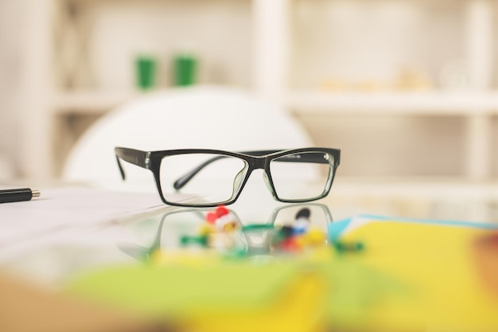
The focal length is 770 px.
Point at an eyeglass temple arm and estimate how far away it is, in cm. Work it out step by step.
Position in the image: (257, 153)
Opposite edges: (174, 181), (322, 154)
Apparent size = sqrt((322 - 174)^2 + (181 - 154)^2) = 150 px
Real size ≈ 11.8 cm
Depth = focal length * real size / apparent size = 770 * 11.8 / 150 = 60.6 cm
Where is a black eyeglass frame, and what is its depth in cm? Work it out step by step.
Position in the image: (247, 156)
Opposite edges: (118, 166), (336, 169)
Apparent size = sqrt((336 - 118)^2 + (169 - 166)^2) = 218 px
Real size ≈ 14.1 cm
Depth = focal length * real size / apparent size = 770 * 14.1 / 218 = 49.8 cm
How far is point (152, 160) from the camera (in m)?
0.484
